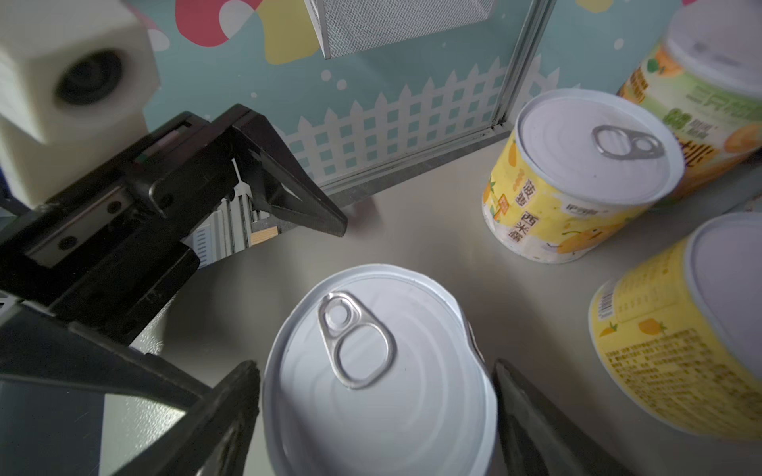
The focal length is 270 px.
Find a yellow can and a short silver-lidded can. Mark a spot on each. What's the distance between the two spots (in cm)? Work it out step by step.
Yellow can: at (676, 321), depth ≈ 10.3 cm
Short silver-lidded can: at (379, 400), depth ≈ 8.6 cm
Difference in the image plane ≈ 11.6 cm
Depth difference = 10.3 − 8.6 = 1.7 cm
Total distance = √(difference in the image plane² + depth difference²) = √(11.6² + 1.7²) = 11.7 cm
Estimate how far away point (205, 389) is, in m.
0.105
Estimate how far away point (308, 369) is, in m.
0.095
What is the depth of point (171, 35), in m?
0.390
